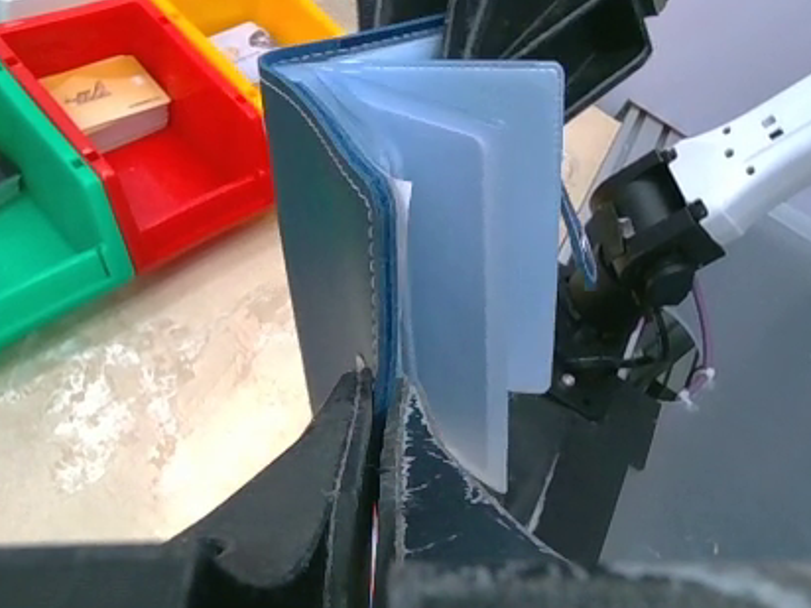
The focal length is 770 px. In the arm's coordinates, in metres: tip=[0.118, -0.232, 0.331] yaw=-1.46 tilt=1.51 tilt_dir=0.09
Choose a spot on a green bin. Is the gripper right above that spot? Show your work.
Green bin: pixel (2, 304)
Going straight down, the gripper lands at: (381, 392)
Error right in the image: about -0.143 m
Error up in the image: about 0.172 m
Image right, in the arm's axes = (cos(yaw), sin(yaw)) = (cos(-1.46), sin(-1.46)) = (0.111, -0.994)
Image up, in the arm's axes = (-sin(yaw), cos(yaw)) = (0.994, 0.111)
Move = error right * image right + error up * image up = -0.143 * (0.111, -0.994) + 0.172 * (0.994, 0.111) = (0.155, 0.161) m
Goal = tip + move = (0.118, -0.232) + (0.155, 0.161) = (0.273, -0.071) m
Distance to move = sqrt(0.155^2 + 0.161^2) = 0.223 m
Lined up (within 0.02 m)? 0.223 >= 0.02, so no
